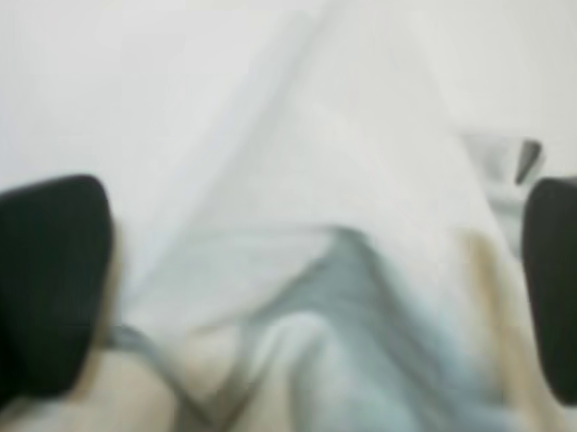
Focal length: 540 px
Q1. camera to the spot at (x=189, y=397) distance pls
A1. I'd say 14.0 cm.

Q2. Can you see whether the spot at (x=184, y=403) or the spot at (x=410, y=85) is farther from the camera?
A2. It would be the spot at (x=410, y=85).

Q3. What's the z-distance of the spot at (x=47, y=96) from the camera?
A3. Approximately 12.8 cm.

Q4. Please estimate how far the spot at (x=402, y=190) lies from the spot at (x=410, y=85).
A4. Best guess: 3.9 cm.

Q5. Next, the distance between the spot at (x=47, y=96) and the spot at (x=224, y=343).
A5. roughly 7.4 cm

